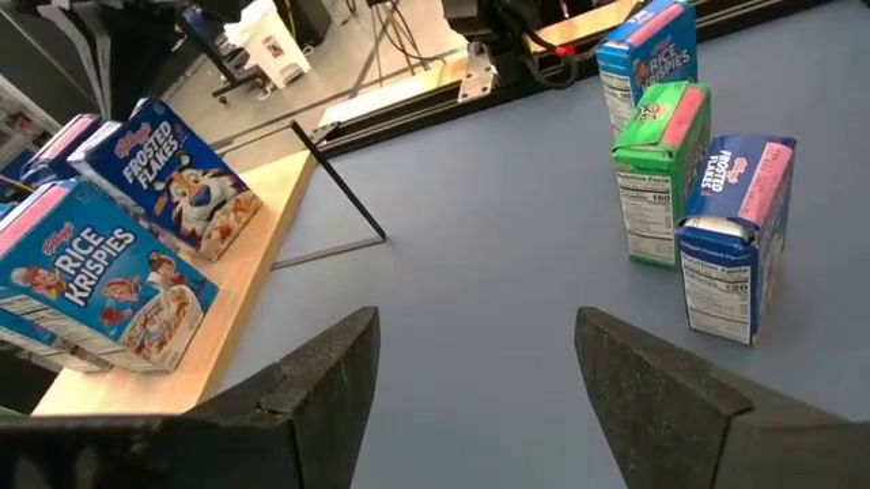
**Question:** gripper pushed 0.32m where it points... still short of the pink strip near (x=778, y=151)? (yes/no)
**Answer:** No

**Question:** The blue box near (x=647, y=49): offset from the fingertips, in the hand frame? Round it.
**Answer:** 0.16m right, 0.09m up and 0.30m forward in the gripper frame.

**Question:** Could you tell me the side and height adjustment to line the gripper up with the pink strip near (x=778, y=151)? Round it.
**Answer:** The move is 0.17m right and 0.03m up.

